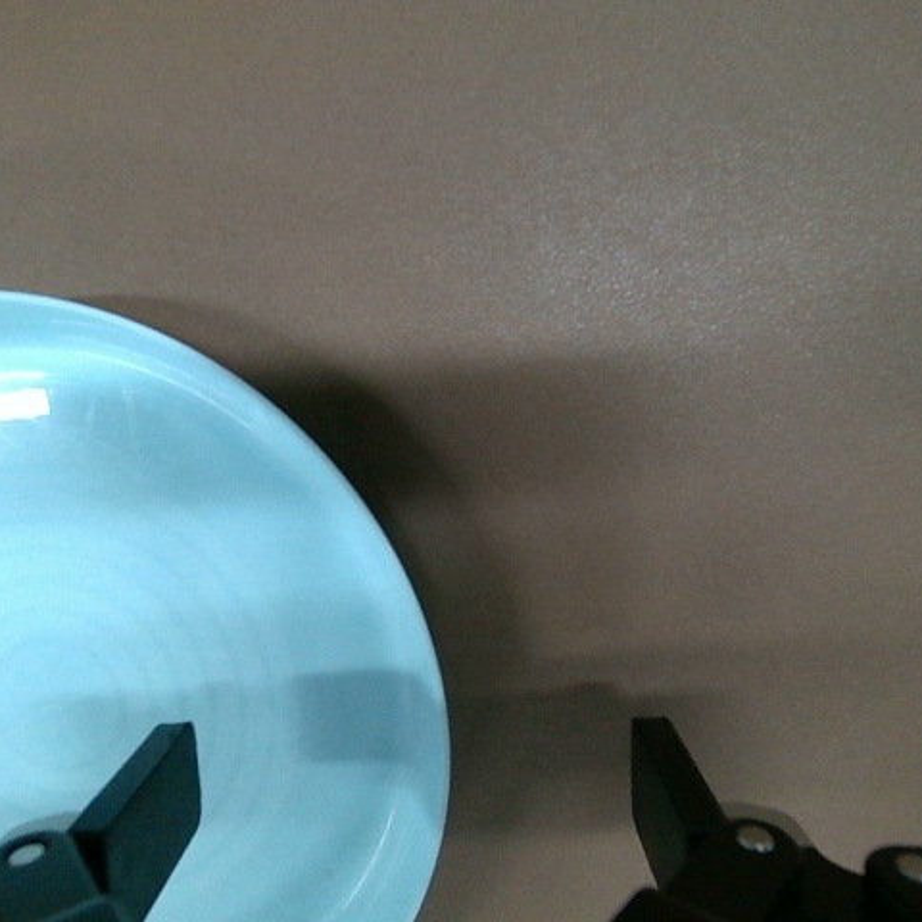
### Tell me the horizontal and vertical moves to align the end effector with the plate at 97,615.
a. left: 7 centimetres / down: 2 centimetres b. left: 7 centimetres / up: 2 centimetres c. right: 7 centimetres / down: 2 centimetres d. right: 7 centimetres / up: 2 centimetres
b

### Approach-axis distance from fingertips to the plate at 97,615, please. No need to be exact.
1 centimetre

